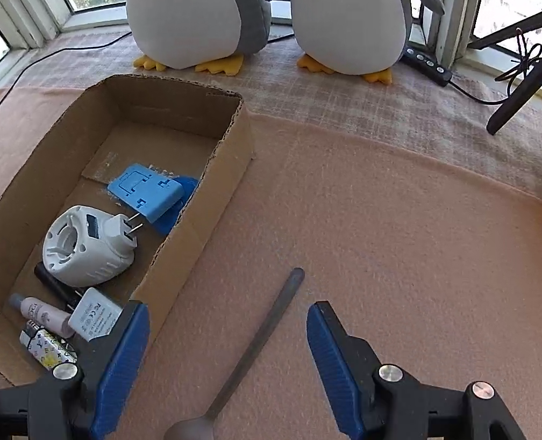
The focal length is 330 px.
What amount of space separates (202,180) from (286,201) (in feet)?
0.268

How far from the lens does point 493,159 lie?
0.867 ft

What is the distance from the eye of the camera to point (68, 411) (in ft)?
0.182

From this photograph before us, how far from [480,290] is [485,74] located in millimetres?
270

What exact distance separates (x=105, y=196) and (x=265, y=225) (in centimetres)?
15.0

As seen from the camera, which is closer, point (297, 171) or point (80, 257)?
point (80, 257)

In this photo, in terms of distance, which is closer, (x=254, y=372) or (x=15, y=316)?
(x=254, y=372)

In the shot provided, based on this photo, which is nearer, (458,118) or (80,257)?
(80,257)

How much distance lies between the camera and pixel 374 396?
7.1cm

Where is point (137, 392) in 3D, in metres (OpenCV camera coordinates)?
(-0.090, 0.123, 0.198)

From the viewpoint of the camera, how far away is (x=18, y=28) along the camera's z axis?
43.6 centimetres

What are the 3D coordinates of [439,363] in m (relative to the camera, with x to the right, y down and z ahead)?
(0.118, 0.096, 0.190)

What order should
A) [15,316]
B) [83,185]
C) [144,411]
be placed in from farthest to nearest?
[83,185], [15,316], [144,411]

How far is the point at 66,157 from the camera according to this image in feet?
0.877

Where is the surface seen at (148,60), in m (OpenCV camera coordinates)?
(-0.151, -0.206, 0.370)

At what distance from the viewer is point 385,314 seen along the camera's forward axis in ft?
0.696

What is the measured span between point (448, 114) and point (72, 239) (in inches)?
14.19

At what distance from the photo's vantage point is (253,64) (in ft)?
1.157

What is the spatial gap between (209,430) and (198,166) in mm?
207

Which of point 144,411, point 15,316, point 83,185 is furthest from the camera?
point 83,185

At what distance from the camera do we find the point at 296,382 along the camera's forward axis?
0.196 meters

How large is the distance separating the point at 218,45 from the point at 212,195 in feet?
0.663

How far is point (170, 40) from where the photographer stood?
32.2cm
